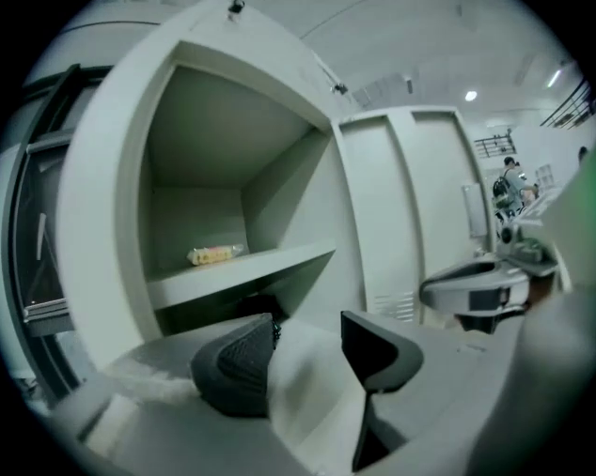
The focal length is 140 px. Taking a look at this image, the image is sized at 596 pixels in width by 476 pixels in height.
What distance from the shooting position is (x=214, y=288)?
0.314ft

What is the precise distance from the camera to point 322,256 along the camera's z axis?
26.5 cm

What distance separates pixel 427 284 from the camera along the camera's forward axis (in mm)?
115

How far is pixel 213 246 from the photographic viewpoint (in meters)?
0.387

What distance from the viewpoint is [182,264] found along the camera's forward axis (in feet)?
1.051

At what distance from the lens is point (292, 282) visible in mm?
338

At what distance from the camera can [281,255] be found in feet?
0.491

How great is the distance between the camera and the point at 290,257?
6.28 inches

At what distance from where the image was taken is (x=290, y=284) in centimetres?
34.6
